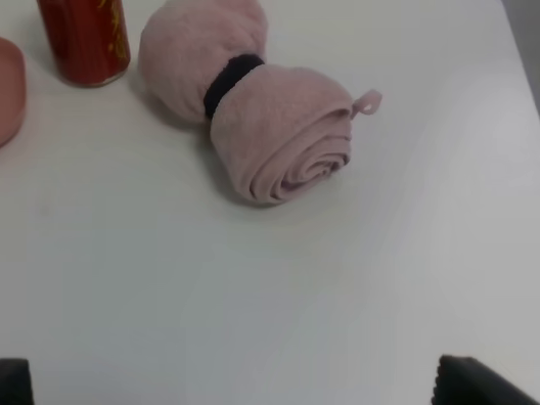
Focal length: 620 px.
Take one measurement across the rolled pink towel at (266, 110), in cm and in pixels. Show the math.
Physical size ≈ 17.2 cm
Opposite edges: (148, 21), (341, 168)
Size in pixels = √((341 - 148)² + (168 - 21)²) = 243 px
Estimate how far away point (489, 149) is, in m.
0.47
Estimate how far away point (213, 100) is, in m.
0.43
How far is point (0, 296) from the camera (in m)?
0.39
